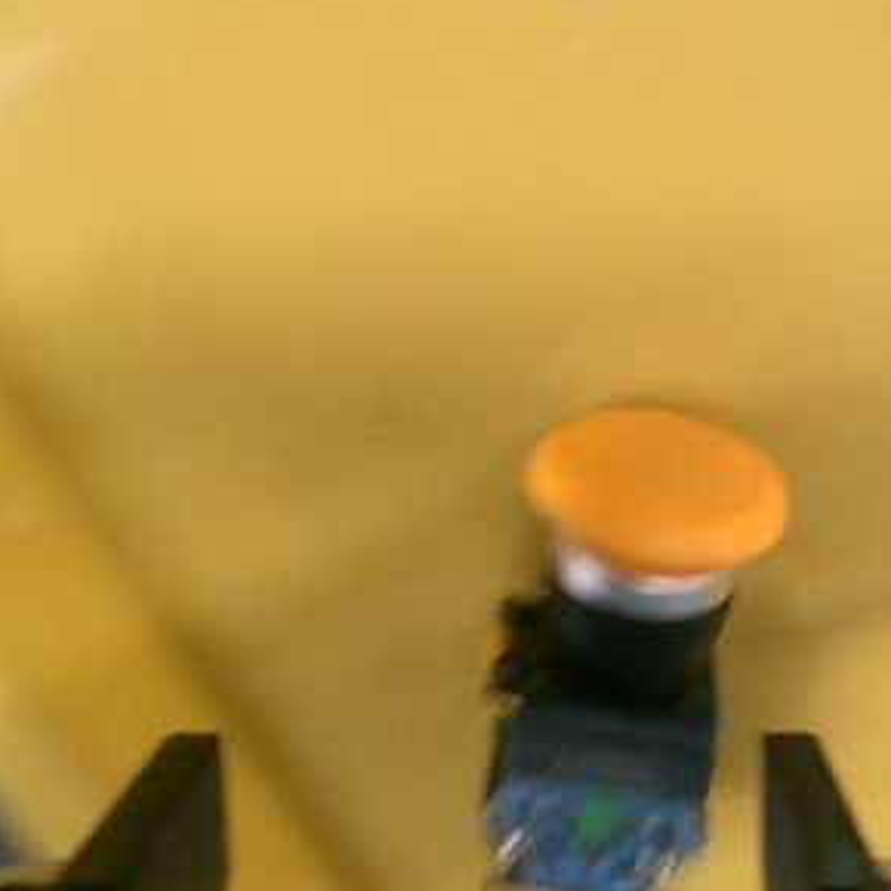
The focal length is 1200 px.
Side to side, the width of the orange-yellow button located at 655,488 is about 3.7 cm.
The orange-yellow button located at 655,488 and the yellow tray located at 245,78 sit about 8.6 cm from each other.
